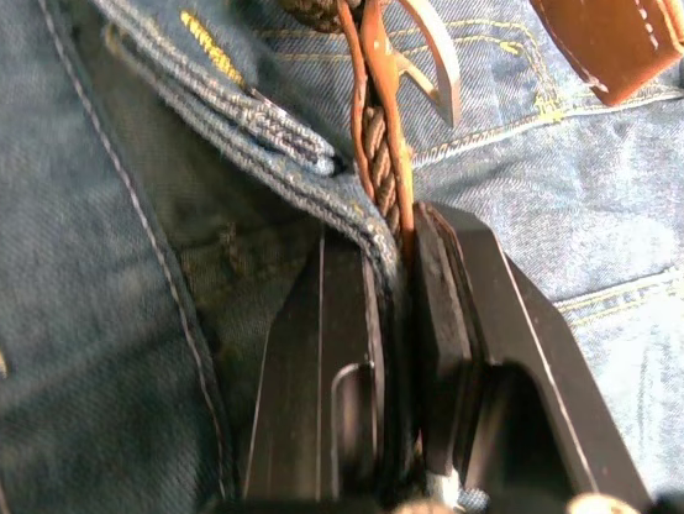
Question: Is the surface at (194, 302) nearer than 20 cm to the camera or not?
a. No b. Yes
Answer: b.

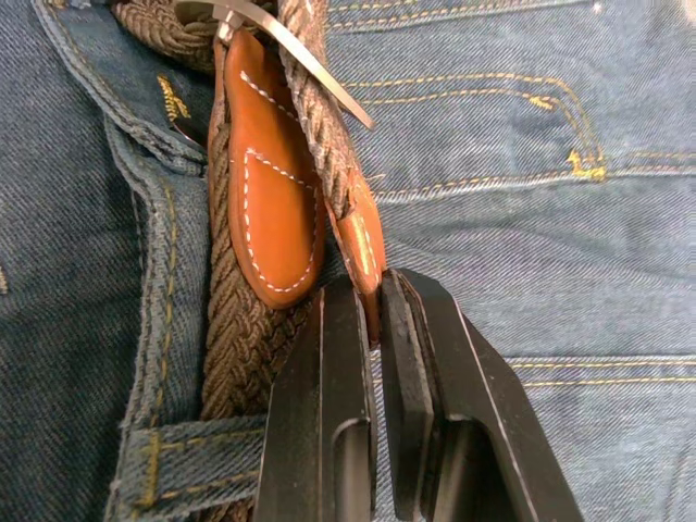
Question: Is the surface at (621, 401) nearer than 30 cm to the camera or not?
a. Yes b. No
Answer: a.

